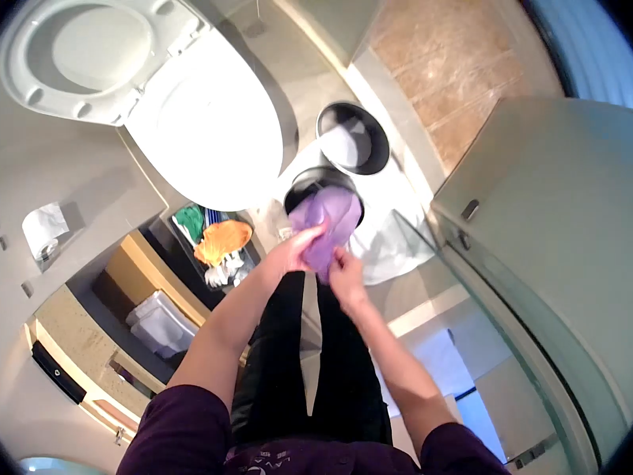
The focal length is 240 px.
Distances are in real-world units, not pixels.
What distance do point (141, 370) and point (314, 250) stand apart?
0.592 m

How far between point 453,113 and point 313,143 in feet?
2.072

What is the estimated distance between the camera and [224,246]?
0.874m

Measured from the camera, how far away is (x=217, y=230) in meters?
0.862

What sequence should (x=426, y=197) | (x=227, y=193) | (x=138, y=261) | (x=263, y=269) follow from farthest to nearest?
(x=426, y=197) → (x=138, y=261) → (x=227, y=193) → (x=263, y=269)

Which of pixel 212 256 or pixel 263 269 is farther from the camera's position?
pixel 212 256

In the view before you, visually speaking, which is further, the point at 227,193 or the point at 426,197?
the point at 426,197

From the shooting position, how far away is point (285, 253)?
49.1cm

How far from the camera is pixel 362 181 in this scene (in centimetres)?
92.4

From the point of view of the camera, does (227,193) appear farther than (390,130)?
No

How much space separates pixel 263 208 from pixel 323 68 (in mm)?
610

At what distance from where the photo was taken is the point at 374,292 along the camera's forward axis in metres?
1.201

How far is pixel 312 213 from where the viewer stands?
593 millimetres

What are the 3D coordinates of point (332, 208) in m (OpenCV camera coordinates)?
(0.036, -0.068, 0.561)

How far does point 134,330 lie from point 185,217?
55.5 cm

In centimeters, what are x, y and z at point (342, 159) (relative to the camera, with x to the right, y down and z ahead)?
(10.3, -30.5, 92.0)

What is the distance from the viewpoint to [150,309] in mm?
766

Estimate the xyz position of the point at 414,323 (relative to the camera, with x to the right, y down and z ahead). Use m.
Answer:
(0.593, 0.518, 1.316)

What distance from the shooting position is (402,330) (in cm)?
134.9

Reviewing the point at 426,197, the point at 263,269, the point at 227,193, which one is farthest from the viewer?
the point at 426,197

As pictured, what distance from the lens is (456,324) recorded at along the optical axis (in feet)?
3.944

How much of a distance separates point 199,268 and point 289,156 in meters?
0.642

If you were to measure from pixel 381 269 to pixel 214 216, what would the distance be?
2.530ft
